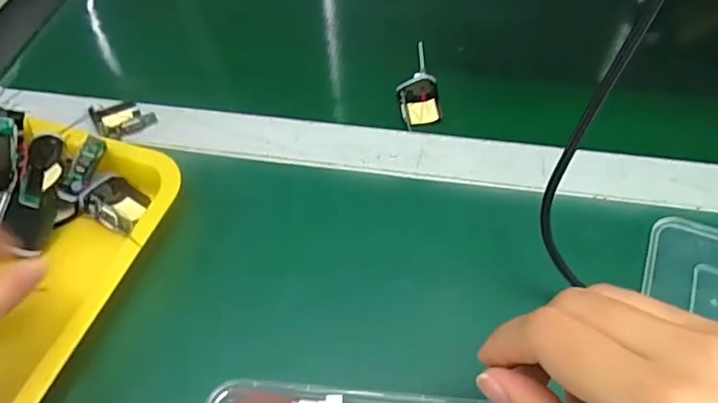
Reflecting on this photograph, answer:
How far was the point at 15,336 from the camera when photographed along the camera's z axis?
34.7 centimetres

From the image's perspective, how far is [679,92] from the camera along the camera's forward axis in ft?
4.687

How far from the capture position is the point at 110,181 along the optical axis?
1.299 ft

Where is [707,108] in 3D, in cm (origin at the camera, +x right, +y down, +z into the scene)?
(95.4, -25.5, 139.6)

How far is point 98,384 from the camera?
33.8 cm

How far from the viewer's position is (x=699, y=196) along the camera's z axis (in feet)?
1.277

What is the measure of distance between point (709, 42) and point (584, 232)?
120.1 cm

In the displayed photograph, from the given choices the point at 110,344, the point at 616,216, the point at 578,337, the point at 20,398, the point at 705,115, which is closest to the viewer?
the point at 578,337

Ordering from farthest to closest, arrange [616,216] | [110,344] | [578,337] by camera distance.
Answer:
[616,216] → [110,344] → [578,337]

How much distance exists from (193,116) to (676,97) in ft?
4.756

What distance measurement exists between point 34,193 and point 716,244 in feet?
1.602

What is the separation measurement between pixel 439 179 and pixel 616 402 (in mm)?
286

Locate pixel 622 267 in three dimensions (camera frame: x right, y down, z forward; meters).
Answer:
(0.188, 0.047, 0.364)

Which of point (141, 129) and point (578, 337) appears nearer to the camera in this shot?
point (578, 337)

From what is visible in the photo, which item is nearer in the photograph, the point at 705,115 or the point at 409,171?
the point at 409,171

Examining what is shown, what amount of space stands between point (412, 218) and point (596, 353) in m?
0.272

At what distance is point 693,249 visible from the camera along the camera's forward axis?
1.202 ft

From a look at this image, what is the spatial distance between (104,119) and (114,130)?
1.7 centimetres

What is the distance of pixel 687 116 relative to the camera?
1.449 metres

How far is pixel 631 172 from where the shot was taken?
41.0 cm

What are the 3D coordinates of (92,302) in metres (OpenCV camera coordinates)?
(-0.169, 0.064, 0.332)

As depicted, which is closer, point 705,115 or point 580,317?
point 580,317

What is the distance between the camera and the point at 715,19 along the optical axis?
1209 mm
